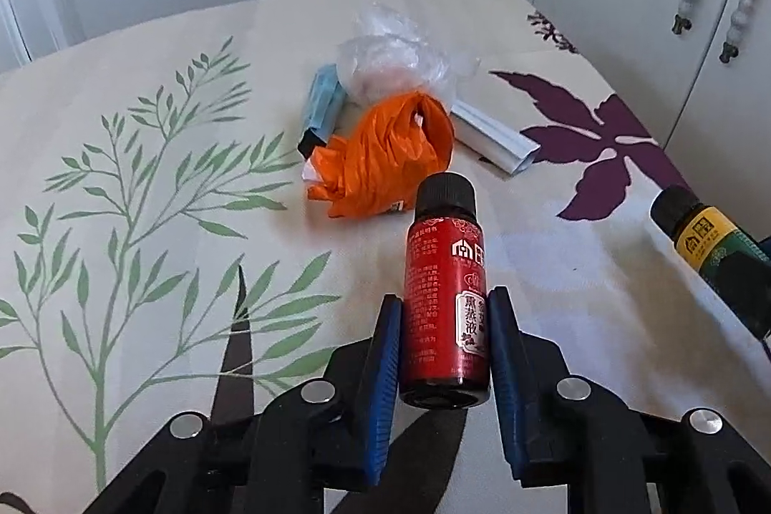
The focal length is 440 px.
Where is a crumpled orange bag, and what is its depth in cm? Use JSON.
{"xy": [389, 162], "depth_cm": 15.2}
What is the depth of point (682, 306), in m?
0.151
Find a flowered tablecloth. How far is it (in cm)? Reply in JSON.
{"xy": [117, 291], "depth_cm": 13.7}
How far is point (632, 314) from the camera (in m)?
0.149
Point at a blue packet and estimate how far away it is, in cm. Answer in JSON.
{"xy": [321, 109], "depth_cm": 20.2}
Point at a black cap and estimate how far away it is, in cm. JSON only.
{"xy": [447, 197], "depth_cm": 13.3}
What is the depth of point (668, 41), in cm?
50.6
